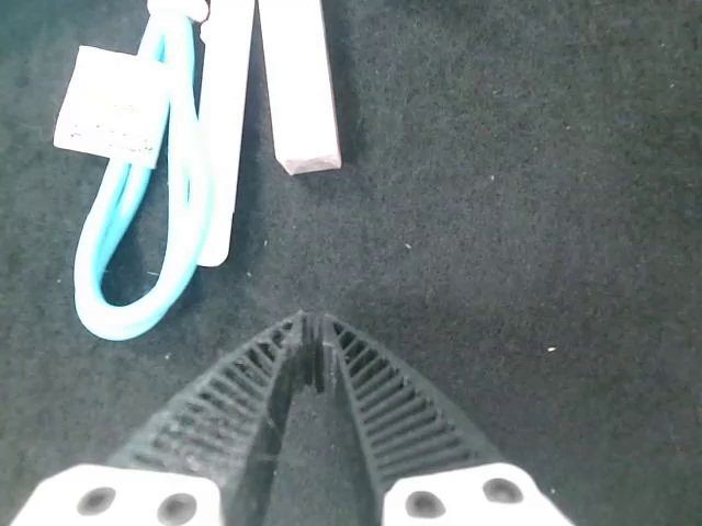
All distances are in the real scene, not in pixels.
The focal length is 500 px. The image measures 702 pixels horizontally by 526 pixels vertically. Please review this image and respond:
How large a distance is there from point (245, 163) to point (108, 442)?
9.3 centimetres

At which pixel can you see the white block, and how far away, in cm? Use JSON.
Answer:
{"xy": [298, 82], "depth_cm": 13.8}

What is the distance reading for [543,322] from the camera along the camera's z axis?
0.459 ft

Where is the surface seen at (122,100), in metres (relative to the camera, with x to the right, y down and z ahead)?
(-0.068, -0.049, 0.152)

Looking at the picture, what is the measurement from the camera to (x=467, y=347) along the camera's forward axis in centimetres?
14.0

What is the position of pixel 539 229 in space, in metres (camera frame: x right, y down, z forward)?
(0.055, -0.009, 0.142)

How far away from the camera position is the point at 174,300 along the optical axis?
5.78 inches

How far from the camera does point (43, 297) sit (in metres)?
0.155

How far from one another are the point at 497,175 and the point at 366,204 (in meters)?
0.039

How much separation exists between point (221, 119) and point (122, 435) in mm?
100

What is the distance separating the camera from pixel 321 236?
14.8 centimetres

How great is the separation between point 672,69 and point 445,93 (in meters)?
0.064

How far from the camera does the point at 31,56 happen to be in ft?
0.512

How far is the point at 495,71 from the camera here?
0.474ft

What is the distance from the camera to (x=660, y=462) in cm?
13.5
